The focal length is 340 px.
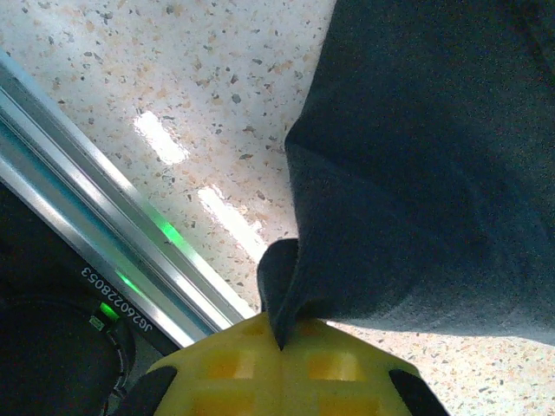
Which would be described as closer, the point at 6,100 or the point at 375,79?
the point at 375,79

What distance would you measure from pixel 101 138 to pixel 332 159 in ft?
0.314

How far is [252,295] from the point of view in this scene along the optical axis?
6.47 inches

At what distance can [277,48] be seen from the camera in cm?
12.6

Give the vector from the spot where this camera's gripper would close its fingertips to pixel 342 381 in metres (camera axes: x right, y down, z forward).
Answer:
(0.010, -0.004, -0.034)

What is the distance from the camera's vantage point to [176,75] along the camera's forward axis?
13.0 centimetres

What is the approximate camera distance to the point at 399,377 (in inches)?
2.35

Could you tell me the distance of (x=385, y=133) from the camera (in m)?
0.135

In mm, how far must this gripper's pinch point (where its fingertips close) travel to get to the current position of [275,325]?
16

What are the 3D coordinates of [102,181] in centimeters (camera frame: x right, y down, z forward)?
(-8.6, -1.3, 16.5)

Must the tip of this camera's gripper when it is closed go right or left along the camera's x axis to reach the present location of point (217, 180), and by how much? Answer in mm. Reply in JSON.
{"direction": "left", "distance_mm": 27}

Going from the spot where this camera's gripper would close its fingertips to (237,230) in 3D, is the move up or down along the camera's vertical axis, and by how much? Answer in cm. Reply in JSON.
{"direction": "up", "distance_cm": 2.4}

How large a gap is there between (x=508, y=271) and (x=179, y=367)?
0.145 m

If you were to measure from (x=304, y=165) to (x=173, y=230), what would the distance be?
6.8 centimetres

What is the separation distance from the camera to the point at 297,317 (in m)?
0.083

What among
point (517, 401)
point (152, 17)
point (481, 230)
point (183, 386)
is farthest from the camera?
point (517, 401)

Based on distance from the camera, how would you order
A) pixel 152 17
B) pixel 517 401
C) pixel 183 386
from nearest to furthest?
pixel 183 386 < pixel 152 17 < pixel 517 401

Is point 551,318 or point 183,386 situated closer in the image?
point 183,386

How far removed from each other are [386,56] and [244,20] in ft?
0.178

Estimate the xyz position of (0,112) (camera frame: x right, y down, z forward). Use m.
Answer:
(-0.126, -0.043, 0.152)

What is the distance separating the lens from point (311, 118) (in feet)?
0.437

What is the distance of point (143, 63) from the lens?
128 millimetres

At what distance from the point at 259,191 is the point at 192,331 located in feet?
0.297

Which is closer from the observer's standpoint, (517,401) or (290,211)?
(290,211)

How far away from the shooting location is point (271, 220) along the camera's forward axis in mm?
151

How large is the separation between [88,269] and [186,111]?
0.089 metres

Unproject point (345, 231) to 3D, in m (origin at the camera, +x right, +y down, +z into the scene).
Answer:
(0.026, 0.009, 0.129)
